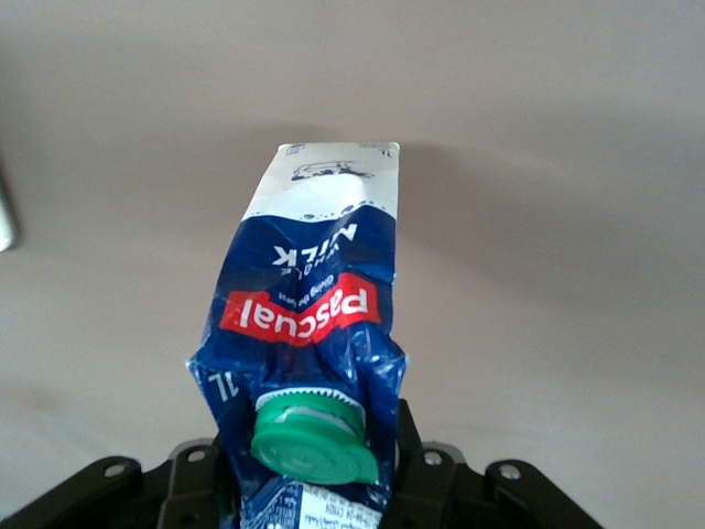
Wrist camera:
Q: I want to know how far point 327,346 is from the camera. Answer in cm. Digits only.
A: 11.8
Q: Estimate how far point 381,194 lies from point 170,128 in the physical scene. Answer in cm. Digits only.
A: 27.3
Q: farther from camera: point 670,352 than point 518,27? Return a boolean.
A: True
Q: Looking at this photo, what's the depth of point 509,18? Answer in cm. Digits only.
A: 29.7
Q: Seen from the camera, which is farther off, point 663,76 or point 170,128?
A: point 170,128
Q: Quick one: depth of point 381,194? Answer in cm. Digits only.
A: 17.7
